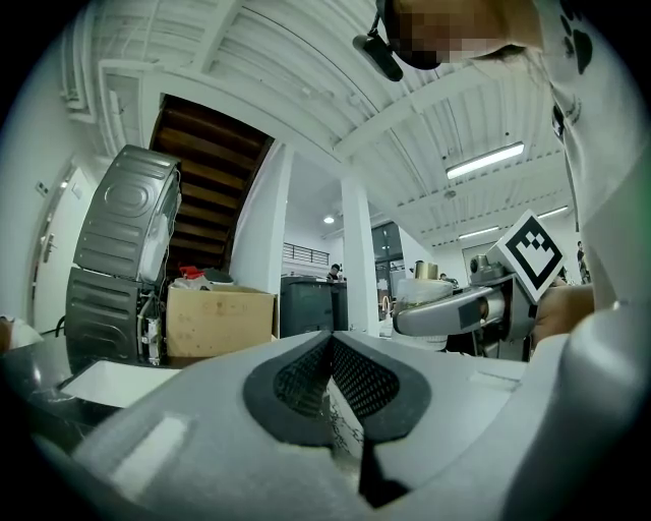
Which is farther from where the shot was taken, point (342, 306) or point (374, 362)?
point (342, 306)

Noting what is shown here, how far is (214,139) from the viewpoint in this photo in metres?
1.179

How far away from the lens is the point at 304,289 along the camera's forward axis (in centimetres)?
132.1

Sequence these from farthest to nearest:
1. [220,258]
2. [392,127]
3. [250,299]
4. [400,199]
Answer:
[400,199] > [220,258] > [392,127] > [250,299]

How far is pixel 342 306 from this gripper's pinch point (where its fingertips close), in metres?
1.771

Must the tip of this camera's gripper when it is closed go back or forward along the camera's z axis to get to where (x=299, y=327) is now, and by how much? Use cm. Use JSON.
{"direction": "forward", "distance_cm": 107.9}

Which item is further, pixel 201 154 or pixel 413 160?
pixel 413 160

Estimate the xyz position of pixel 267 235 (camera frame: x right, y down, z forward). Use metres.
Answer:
(-0.479, -0.182, 1.173)

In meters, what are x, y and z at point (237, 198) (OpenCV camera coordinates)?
(-1.169, -0.777, 1.770)

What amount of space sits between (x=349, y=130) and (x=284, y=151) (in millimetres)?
786

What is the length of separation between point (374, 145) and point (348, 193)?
735mm

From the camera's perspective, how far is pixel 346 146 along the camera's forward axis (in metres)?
1.518

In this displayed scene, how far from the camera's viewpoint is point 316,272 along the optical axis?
626.8 centimetres

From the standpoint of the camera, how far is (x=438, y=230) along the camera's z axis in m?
3.824

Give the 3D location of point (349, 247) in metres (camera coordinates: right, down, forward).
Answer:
(0.241, -0.114, 1.641)

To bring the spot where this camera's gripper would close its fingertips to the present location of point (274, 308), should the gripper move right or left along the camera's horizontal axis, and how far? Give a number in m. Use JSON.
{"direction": "left", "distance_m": 0.304}

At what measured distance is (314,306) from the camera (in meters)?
1.342

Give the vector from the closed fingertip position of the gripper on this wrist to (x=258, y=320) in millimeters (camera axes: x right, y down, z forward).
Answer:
(-359, 265, 612)

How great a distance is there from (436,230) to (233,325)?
4971 millimetres

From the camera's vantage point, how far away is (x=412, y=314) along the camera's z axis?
0.120m

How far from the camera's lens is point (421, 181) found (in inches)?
84.45

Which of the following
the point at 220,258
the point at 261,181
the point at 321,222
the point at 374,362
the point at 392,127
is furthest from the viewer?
the point at 321,222

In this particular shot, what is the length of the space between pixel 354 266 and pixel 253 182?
1883mm

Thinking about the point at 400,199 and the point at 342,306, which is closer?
the point at 342,306

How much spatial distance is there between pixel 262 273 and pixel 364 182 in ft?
5.629

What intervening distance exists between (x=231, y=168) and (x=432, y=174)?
2.842 meters

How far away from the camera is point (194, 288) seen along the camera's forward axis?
27.07 inches
